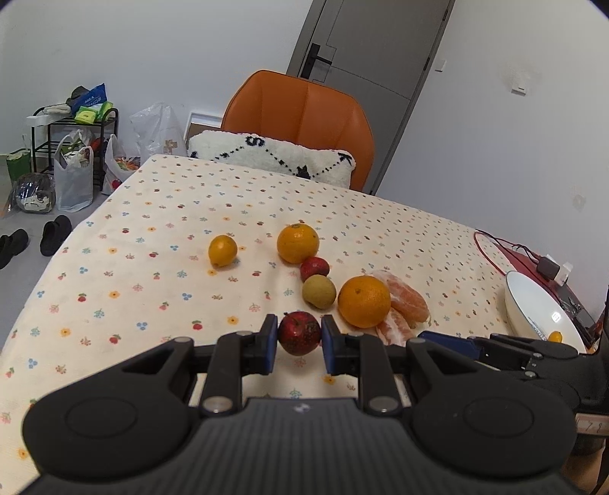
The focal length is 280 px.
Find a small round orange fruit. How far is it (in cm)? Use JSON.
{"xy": [364, 299], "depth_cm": 21.0}
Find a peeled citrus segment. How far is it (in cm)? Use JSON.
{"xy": [411, 305], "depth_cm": 23.1}
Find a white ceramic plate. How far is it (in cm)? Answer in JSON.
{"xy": [533, 312], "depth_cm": 34.3}
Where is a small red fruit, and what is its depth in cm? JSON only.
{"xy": [299, 336], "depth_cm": 13.9}
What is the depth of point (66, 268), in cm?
16.5
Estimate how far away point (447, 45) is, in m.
1.30
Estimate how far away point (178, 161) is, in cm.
37.6
